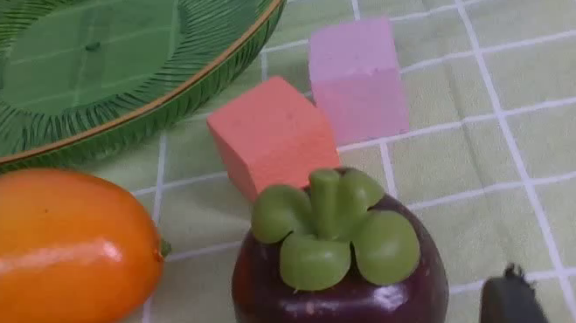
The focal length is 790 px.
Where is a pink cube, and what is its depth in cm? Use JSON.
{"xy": [352, 53], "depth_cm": 31.5}
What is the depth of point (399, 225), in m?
0.215
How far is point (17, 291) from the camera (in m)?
0.259
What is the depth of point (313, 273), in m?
0.210
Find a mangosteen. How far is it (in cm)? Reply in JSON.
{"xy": [341, 278], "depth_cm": 21.3}
